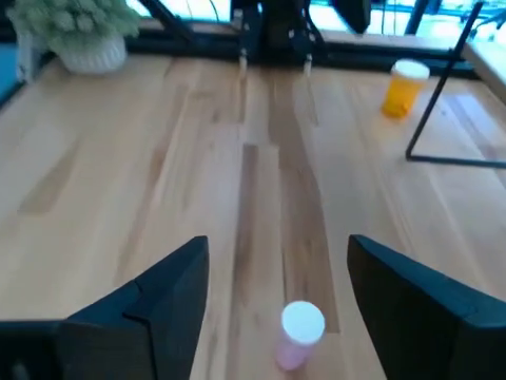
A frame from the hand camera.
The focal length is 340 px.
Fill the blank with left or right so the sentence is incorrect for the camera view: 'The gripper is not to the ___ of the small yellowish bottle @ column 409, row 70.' Left.
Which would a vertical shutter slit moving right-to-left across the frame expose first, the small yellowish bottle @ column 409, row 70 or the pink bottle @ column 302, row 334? The small yellowish bottle.
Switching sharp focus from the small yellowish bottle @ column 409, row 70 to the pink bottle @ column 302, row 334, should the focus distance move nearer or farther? Nearer.
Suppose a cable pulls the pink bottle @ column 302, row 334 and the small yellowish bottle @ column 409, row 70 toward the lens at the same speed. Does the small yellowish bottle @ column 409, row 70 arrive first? No.
